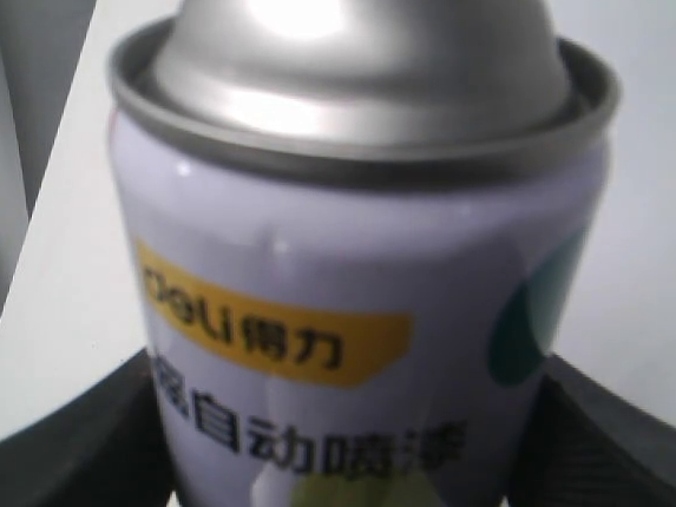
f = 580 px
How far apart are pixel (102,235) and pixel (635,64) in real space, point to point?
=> 32.0 cm
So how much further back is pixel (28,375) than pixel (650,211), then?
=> 26.7 cm
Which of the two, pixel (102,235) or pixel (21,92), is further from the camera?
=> Pixel (21,92)
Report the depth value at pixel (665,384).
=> 16.5 cm
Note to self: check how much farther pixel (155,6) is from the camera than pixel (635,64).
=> 17.7 cm
